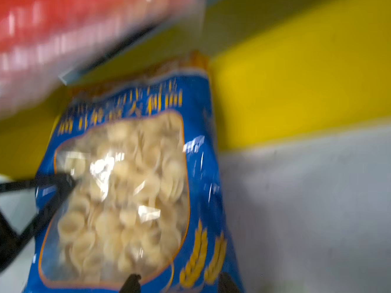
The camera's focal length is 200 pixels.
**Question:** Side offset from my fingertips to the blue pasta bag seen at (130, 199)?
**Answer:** From here, 35 mm left.

